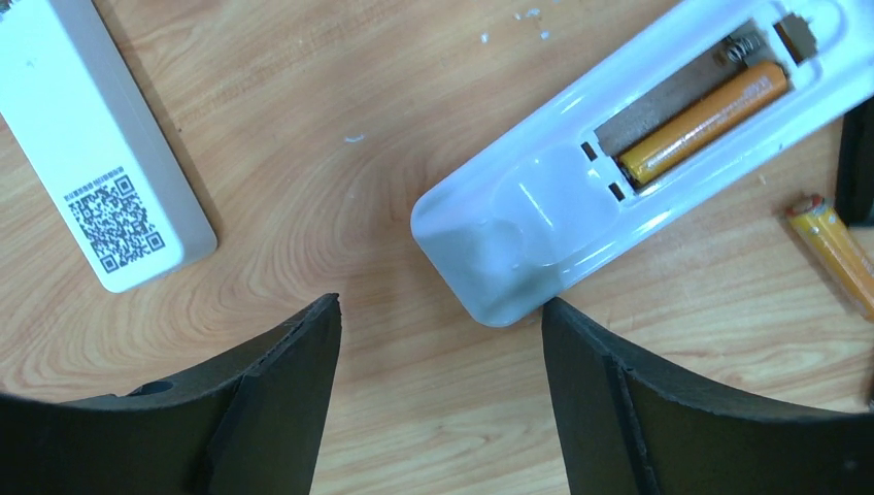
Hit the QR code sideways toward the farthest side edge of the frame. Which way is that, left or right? right
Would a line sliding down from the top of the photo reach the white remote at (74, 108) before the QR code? yes
